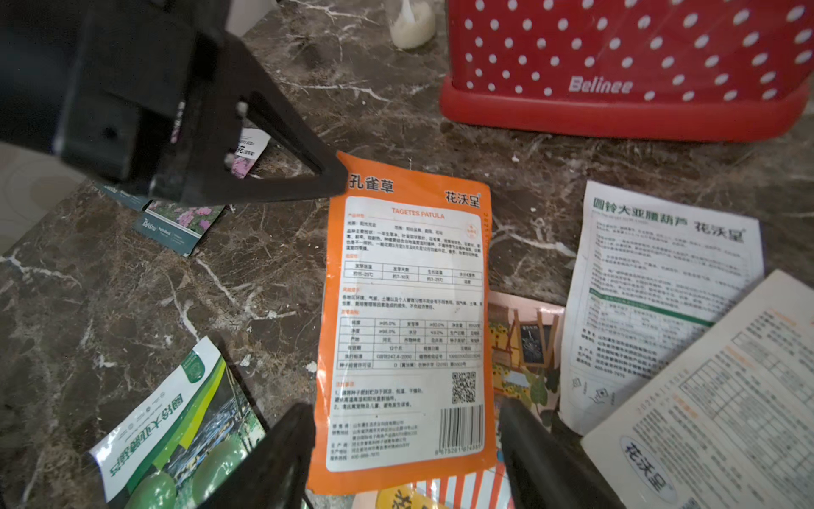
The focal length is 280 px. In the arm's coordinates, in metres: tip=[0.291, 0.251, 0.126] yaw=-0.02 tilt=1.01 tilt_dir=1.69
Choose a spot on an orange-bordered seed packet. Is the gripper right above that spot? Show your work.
Orange-bordered seed packet: pixel (410, 308)
Spot straight below the gripper: (434, 422)
Gap right in the picture ≈ -0.009 m
Gap up in the picture ≈ 0.054 m
Picture right, in the arm's axes = (cos(yaw), sin(yaw)) = (cos(-0.02), sin(-0.02)) = (1.000, -0.020)
Picture up, in the arm's axes = (-sin(yaw), cos(yaw)) = (0.020, 1.000)
Move = gap right * picture right + gap up * picture up = -0.009 * (1.000, -0.020) + 0.054 * (0.020, 1.000) = (-0.008, 0.054) m
Target = tip + move = (0.291, 0.251) + (-0.008, 0.054) = (0.283, 0.305) m
Length of the move = sqrt((-0.008)^2 + 0.054^2) = 0.055 m
Lined up (within 0.02 m)? 0.055 >= 0.02, so no
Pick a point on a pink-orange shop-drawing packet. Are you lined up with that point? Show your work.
Pink-orange shop-drawing packet: pixel (524, 334)
Spot straight below the gripper: (434, 422)
Gap right in the picture ≈ 0.061 m
Gap up in the picture ≈ 0.052 m
Picture right, in the arm's axes = (cos(yaw), sin(yaw)) = (cos(-0.02), sin(-0.02)) = (1.000, -0.020)
Picture up, in the arm's axes = (-sin(yaw), cos(yaw)) = (0.020, 1.000)
Move = gap right * picture right + gap up * picture up = 0.061 * (1.000, -0.020) + 0.052 * (0.020, 1.000) = (0.062, 0.051) m
Target = tip + move = (0.291, 0.251) + (0.062, 0.051) = (0.353, 0.302) m
Length of the move = sqrt(0.062^2 + 0.051^2) = 0.080 m
Lined up (within 0.02 m)? 0.080 >= 0.02, so no
